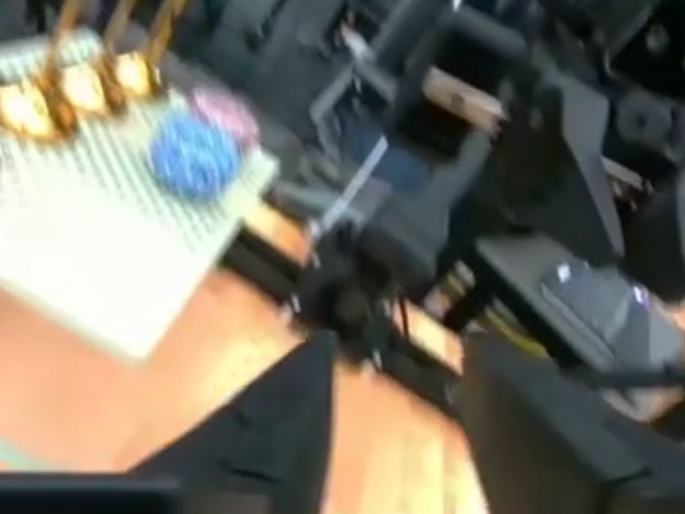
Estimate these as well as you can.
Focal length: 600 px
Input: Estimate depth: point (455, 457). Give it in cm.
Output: approx. 64 cm
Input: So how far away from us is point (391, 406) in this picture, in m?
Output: approx. 0.64 m
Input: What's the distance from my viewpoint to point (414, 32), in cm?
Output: approx. 122 cm
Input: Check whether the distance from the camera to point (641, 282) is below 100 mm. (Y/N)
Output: N
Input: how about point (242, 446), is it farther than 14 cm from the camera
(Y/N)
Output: N
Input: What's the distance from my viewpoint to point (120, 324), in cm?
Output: approx. 31 cm
